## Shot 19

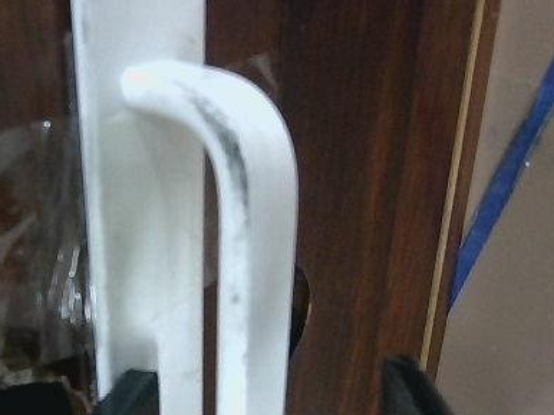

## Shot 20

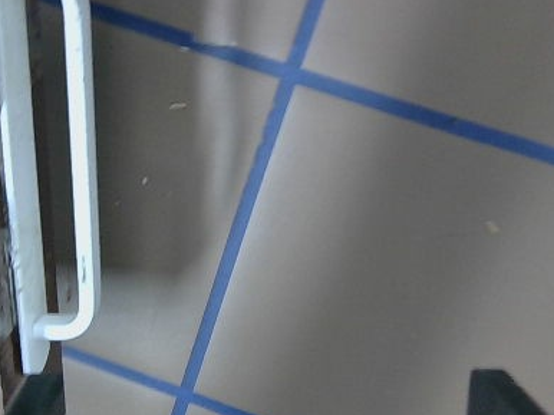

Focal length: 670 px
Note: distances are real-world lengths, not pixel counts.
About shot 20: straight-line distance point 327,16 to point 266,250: 14.8 centimeters.
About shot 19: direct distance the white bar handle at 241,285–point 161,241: 2.9 centimeters.
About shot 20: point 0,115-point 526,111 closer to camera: Point 0,115.
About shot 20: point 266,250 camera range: 43.5 centimeters.
